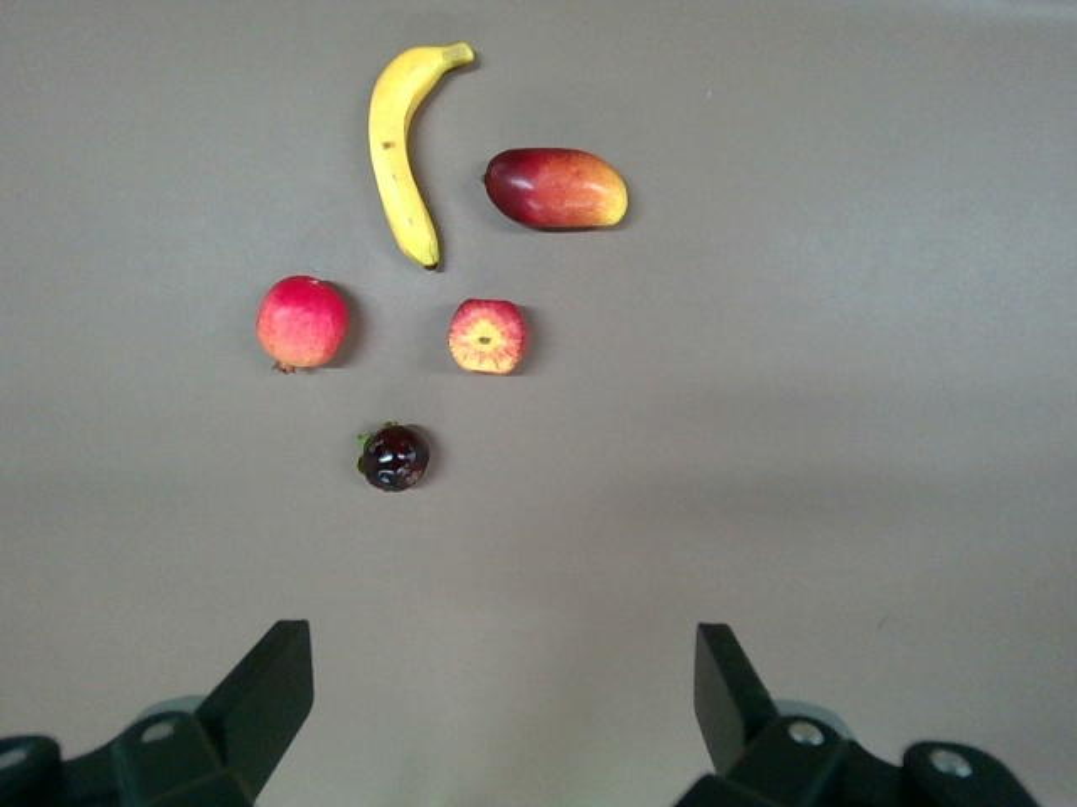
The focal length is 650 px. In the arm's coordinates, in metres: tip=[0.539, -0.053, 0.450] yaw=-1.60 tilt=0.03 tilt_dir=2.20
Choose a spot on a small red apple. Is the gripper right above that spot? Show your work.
Small red apple: pixel (488, 332)
Going straight down, the gripper lands at: (544, 425)
Offset right in the image ~ -0.043 m
Offset up in the image ~ 0.088 m
Image right, in the arm's axes = (cos(yaw), sin(yaw)) = (cos(-1.60), sin(-1.60)) = (-0.029, -1.000)
Image up, in the arm's axes = (-sin(yaw), cos(yaw)) = (1.000, -0.029)
Move = offset right * image right + offset up * image up = -0.043 * (-0.029, -1.000) + 0.088 * (1.000, -0.029) = (0.089, 0.040) m
Target = tip + move = (0.539, -0.053) + (0.089, 0.040) = (0.628, -0.013) m
Length of the move = sqrt(0.089**2 + 0.040**2) = 0.098 m
Lined up (within 0.02 m)? 0.098 >= 0.02, so no
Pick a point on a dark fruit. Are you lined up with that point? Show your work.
Dark fruit: pixel (394, 458)
Going straight down, the gripper lands at: (544, 425)
Offset right in the image ~ -0.131 m
Offset up in the image ~ -0.020 m
Image right, in the arm's axes = (cos(yaw), sin(yaw)) = (cos(-1.60), sin(-1.60)) = (-0.029, -1.000)
Image up, in the arm's axes = (-sin(yaw), cos(yaw)) = (1.000, -0.029)
Move = offset right * image right + offset up * image up = -0.131 * (-0.029, -1.000) + (-0.020) * (1.000, -0.029) = (-0.016, 0.132) m
Target = tip + move = (0.539, -0.053) + (-0.016, 0.132) = (0.523, 0.079) m
Length of the move = sqrt((-0.016)**2 + 0.132**2) = 0.133 m
Lined up (within 0.02 m)? 0.133 >= 0.02, so no
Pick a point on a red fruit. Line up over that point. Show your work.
Red fruit: pixel (305, 311)
Going straight down, the gripper lands at: (544, 425)
Offset right in the image ~ -0.195 m
Offset up in the image ~ 0.108 m
Image right, in the arm's axes = (cos(yaw), sin(yaw)) = (cos(-1.60), sin(-1.60)) = (-0.029, -1.000)
Image up, in the arm's axes = (-sin(yaw), cos(yaw)) = (1.000, -0.029)
Move = offset right * image right + offset up * image up = -0.195 * (-0.029, -1.000) + 0.108 * (1.000, -0.029) = (0.114, 0.192) m
Target = tip + move = (0.539, -0.053) + (0.114, 0.192) = (0.653, 0.139) m
Length of the move = sqrt(0.114**2 + 0.192**2) = 0.223 m
Already lined up (within 0.02 m)? 0.223 >= 0.02, so no
